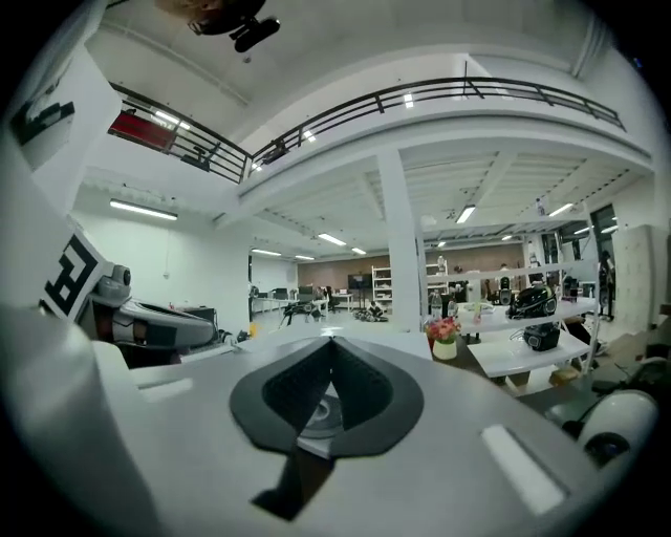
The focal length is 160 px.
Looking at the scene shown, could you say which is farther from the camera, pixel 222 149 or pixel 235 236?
pixel 235 236

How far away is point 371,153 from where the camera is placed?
1.272m

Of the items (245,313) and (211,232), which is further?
(245,313)

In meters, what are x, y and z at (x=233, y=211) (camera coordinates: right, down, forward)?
(-1.674, -0.880, 2.258)

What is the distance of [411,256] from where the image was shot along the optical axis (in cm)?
110.5

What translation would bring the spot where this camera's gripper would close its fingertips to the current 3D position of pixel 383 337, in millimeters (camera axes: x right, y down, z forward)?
(139, 148, 303)

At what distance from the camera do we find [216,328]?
7.892ft

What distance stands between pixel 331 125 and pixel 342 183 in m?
0.835

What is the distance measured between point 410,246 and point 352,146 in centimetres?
114.4

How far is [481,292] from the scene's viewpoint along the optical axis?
4.250 m

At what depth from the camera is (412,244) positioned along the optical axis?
43.53 inches

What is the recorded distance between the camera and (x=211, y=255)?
9.271ft

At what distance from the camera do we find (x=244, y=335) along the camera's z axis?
10.137 ft

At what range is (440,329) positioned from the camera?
0.599 meters

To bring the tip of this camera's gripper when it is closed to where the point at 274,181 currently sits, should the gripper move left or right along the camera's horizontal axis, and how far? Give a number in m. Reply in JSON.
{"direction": "left", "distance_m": 0.800}

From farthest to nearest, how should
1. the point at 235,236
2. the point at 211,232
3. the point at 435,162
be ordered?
the point at 235,236, the point at 211,232, the point at 435,162

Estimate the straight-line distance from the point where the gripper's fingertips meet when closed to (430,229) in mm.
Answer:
1325

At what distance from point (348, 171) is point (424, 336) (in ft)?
5.319

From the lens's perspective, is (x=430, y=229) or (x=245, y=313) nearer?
(x=430, y=229)

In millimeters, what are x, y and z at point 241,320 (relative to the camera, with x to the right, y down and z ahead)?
(-2201, 1297, 3286)

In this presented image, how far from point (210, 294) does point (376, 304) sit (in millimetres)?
4620

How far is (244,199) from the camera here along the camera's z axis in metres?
2.180

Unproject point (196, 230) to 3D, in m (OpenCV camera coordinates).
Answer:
(-2.803, -0.704, 2.552)

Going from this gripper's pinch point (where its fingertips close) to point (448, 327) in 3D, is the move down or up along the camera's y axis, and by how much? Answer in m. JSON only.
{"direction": "down", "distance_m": 0.224}

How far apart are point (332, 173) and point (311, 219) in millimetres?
1922

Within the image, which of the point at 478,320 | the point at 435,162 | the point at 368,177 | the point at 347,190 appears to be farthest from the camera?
the point at 347,190

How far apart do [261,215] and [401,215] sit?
2.473 meters
